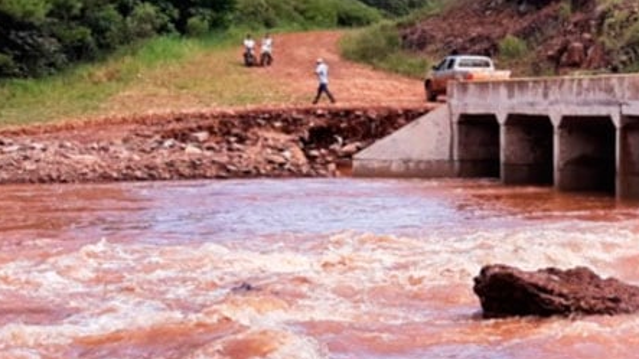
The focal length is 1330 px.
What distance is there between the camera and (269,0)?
63.2 m

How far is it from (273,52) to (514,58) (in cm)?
1061

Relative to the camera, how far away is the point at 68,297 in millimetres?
14205

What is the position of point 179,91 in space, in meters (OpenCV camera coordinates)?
(-4.41, -2.77, 41.91)

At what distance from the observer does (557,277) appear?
490 inches

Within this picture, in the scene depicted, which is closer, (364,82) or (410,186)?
(410,186)

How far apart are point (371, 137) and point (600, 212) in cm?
1244

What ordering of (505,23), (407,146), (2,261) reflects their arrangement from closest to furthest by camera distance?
(2,261) < (407,146) < (505,23)

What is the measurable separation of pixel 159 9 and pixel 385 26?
9.08m

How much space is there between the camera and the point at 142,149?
1308 inches

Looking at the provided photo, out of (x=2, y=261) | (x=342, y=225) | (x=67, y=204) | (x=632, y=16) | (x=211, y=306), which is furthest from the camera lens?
(x=632, y=16)

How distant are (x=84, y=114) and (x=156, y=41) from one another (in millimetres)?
12017

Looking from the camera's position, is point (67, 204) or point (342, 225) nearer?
point (342, 225)

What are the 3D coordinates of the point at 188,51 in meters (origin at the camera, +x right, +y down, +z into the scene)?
(-4.94, -4.83, 50.07)

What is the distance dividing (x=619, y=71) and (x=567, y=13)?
672 cm

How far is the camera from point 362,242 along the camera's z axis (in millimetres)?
18422

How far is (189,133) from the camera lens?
35.0 metres

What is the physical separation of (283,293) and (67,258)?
4.51 metres

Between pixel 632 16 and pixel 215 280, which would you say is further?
pixel 632 16

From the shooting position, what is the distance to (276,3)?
6366 cm

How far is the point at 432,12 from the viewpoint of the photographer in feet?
179

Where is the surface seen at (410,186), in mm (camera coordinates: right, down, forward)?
(1986, 159, 29294)

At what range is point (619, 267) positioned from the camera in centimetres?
1580
